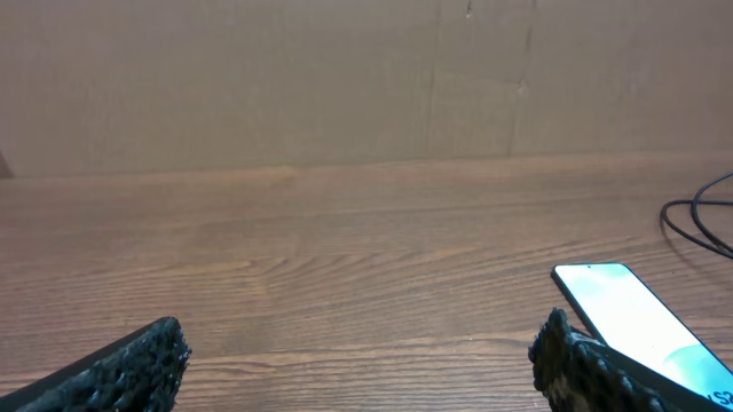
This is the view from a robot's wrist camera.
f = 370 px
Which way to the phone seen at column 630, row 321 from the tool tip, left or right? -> Right, I think.
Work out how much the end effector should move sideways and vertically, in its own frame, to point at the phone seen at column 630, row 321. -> Move 22.0 cm to the right and 14.9 cm down.
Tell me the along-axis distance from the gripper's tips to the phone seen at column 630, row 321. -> The phone seen at column 630, row 321 is 16.4 cm ahead.
